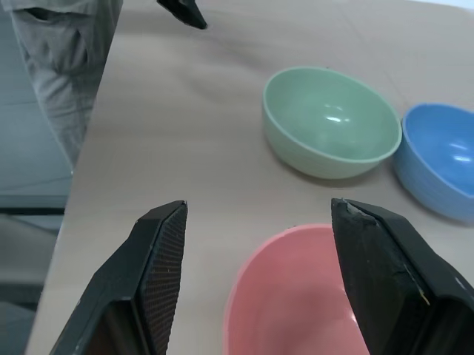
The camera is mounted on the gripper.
[INFO] the green bowl est. width (centimetres): 12.8
